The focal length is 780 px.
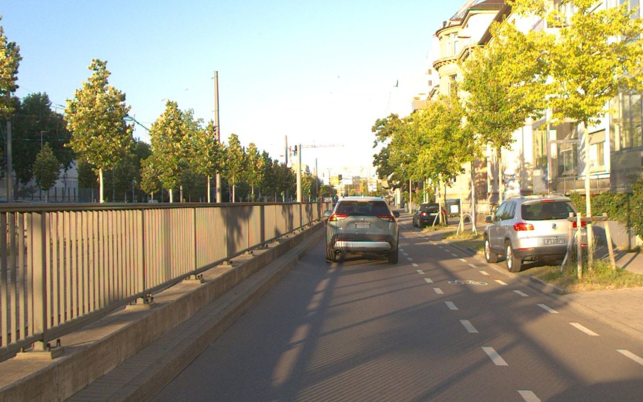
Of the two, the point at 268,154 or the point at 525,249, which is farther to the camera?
the point at 268,154

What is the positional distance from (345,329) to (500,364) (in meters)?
2.50

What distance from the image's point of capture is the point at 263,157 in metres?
79.1

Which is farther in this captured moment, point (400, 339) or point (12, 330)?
point (400, 339)

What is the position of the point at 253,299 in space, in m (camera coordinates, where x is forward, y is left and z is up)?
(11.65, 1.00, -1.39)

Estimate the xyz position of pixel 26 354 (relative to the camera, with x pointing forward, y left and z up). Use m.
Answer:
(5.36, 1.96, -0.97)

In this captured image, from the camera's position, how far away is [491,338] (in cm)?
889

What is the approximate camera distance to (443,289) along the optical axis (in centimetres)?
1387

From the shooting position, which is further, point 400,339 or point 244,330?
point 244,330

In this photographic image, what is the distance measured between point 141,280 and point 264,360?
1447 mm

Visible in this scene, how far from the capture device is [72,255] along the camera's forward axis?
6069mm

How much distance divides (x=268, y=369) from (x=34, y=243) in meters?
2.65

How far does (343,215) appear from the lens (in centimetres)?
1873

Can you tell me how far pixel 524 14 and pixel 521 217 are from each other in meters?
4.55

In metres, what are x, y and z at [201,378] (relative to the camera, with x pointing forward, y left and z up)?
(6.92, 1.05, -1.48)

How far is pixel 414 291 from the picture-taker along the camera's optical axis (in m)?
13.4

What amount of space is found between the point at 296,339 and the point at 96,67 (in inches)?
883

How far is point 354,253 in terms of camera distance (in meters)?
18.9

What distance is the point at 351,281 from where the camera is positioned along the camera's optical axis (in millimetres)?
15086

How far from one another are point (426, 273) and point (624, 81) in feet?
18.9

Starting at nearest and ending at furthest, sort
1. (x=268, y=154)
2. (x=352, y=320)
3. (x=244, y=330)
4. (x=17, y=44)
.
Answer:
(x=244, y=330) < (x=352, y=320) < (x=17, y=44) < (x=268, y=154)

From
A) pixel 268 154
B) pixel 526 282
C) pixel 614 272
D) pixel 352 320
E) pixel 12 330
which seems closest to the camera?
pixel 12 330

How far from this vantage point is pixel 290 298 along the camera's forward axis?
12.4 m
